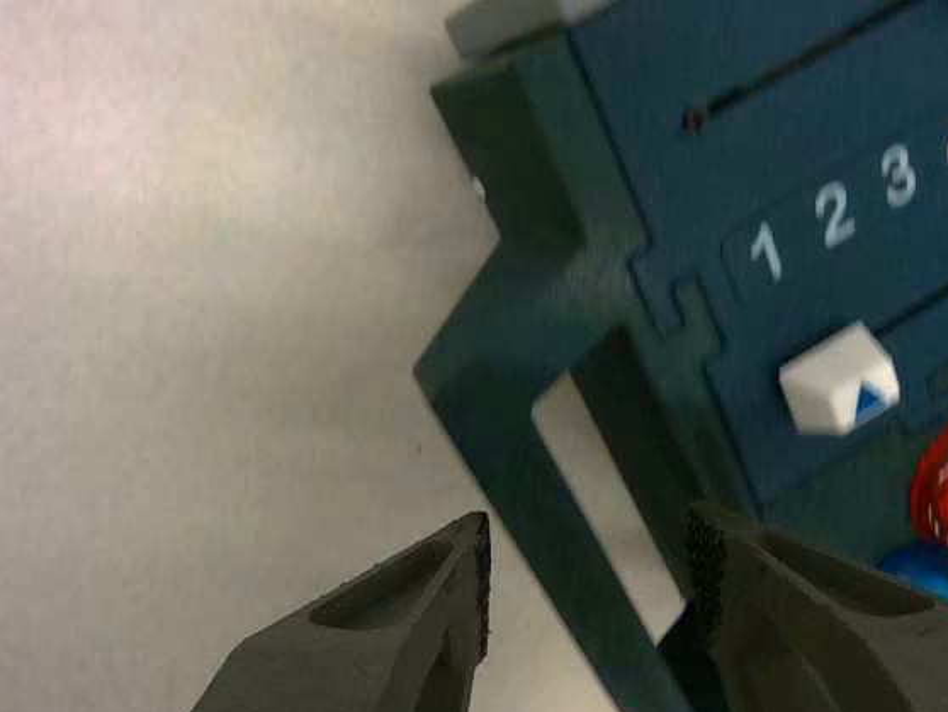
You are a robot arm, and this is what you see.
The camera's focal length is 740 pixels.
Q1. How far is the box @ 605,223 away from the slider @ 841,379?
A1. 5.2 cm

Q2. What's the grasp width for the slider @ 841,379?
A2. 2.1 cm

